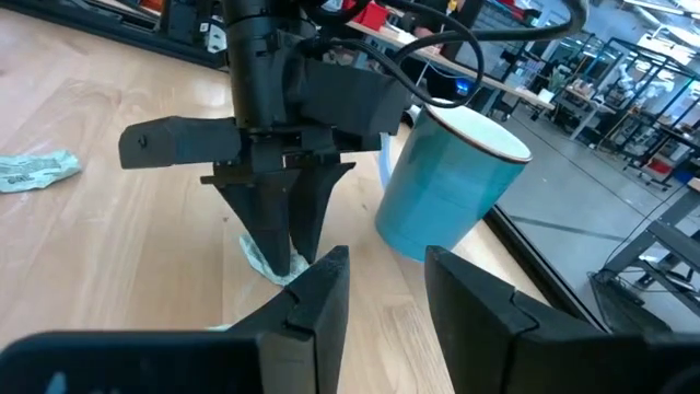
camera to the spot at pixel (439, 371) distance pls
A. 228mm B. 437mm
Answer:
A.
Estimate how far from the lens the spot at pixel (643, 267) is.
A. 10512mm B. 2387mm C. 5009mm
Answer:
B.
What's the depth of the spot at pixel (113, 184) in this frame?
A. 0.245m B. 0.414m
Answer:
A.
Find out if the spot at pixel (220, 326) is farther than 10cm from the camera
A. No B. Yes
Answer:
B.
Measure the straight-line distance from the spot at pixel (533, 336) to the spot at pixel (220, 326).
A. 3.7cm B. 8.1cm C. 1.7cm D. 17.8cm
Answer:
D.
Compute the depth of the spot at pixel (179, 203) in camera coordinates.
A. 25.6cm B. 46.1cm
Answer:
A.
